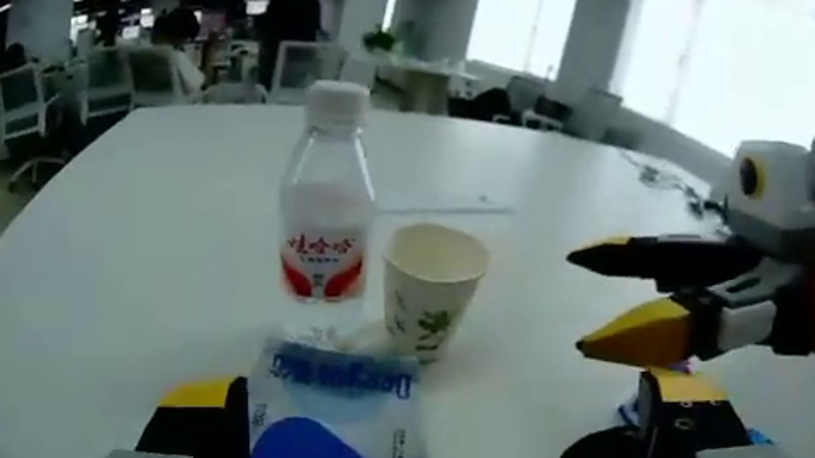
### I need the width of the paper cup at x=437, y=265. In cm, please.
5.4

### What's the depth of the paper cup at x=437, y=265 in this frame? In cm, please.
25.3

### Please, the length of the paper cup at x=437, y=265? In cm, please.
9.3

